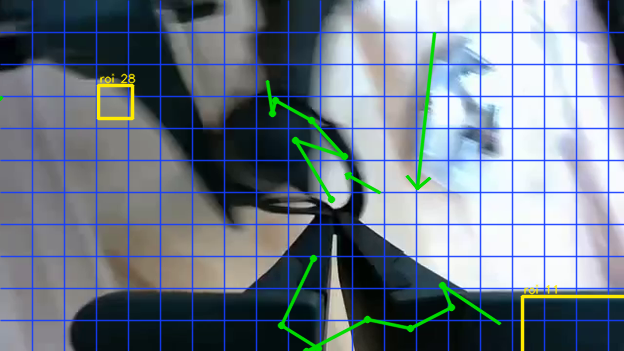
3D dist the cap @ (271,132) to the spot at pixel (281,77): 2.0 cm.
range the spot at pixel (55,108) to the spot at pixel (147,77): 10.3 cm.
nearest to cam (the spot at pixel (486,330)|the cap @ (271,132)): The spot at pixel (486,330).
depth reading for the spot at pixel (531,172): 27.1 cm.
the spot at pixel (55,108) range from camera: 15.5 cm.
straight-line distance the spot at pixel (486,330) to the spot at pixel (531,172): 28.8 cm.
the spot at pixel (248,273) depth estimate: 17.4 cm.
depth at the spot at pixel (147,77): 9.0 cm.
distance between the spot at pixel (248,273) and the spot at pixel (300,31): 12.7 cm.
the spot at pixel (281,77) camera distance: 10.8 cm.
